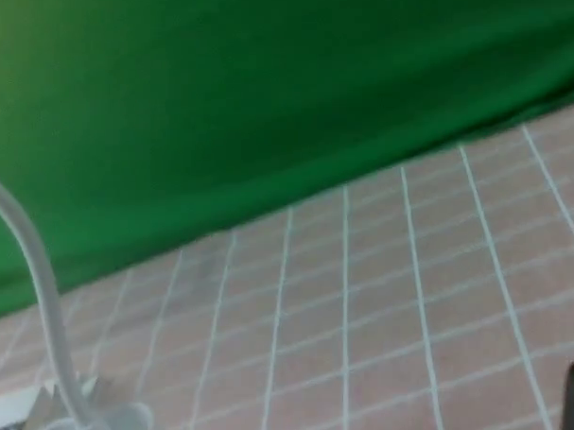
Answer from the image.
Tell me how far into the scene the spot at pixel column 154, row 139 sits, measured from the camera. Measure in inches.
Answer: Around 26.1 inches.
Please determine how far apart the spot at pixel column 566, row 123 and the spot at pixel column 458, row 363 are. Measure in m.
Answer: Around 0.236 meters.
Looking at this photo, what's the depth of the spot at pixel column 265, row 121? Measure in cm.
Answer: Around 65.1 centimeters.
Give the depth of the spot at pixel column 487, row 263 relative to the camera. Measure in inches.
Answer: Around 19.0 inches.
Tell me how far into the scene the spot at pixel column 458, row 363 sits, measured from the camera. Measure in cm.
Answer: Around 42.1 centimeters.
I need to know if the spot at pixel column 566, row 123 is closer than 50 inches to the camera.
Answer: Yes.
